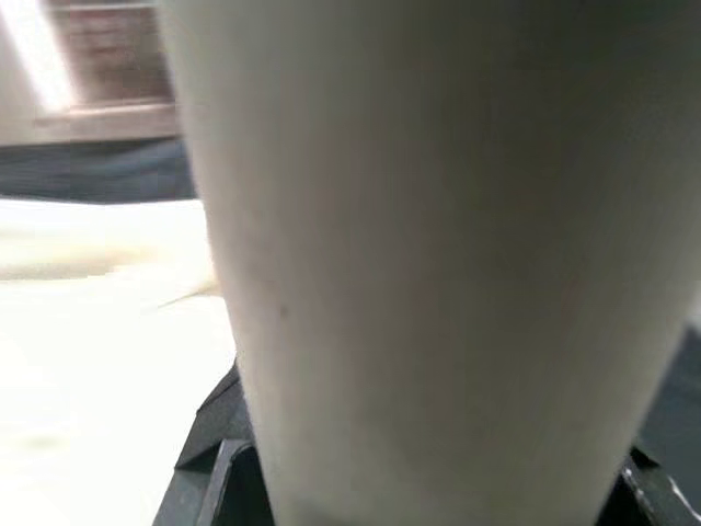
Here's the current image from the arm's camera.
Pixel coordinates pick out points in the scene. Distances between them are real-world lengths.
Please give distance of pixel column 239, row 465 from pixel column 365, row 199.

4.3 centimetres.

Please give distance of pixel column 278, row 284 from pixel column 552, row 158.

2.8 centimetres.

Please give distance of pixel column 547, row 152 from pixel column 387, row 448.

3.7 centimetres.

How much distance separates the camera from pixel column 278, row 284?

4.6 centimetres.

